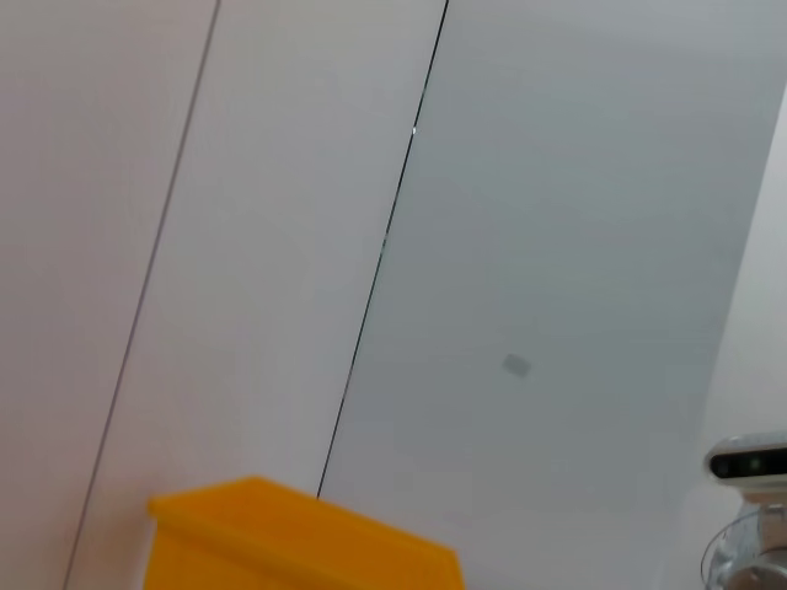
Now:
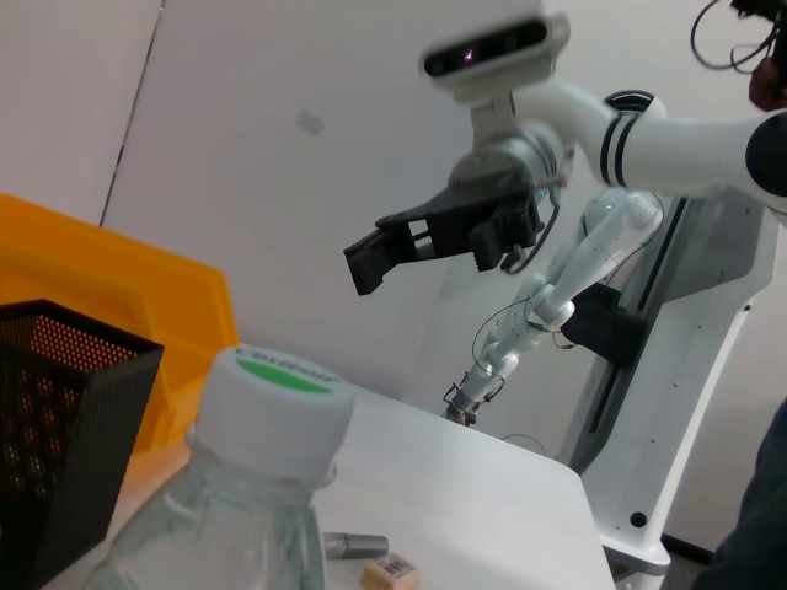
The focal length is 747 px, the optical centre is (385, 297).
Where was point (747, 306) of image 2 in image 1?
out of view
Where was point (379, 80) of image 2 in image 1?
[582, 321]
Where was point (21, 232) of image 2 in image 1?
[269, 513]
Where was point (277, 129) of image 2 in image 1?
[484, 374]
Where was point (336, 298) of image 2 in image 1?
[557, 544]
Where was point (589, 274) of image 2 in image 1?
out of view
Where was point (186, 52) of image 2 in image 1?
[397, 311]
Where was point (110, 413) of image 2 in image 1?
out of view
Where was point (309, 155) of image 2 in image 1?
[517, 397]
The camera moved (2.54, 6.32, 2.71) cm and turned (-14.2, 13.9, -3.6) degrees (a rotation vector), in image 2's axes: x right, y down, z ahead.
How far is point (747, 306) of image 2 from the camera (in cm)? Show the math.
Match in image 1: out of view, so can't triangulate
Estimated depth ~ 199.0 cm
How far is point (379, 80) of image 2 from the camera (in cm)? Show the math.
Match in image 1: (582, 321)
Lens distortion: small
Corrected for the turn = (582, 321) rotated by (14.2, -13.9, 3.6) degrees = (402, 142)
Shift in y = 142 - 80 = 62 px
Pixels from centre = 142 - 297 = -155 px
Depth = (focal length * move down - pixels from centre * move ahead) / shift = (747 * 6.32 - (-155) * 2.71) / 62 = (4721.04 - (-420.05)) / 62 = 5141.09 / 62 = 82.9 cm
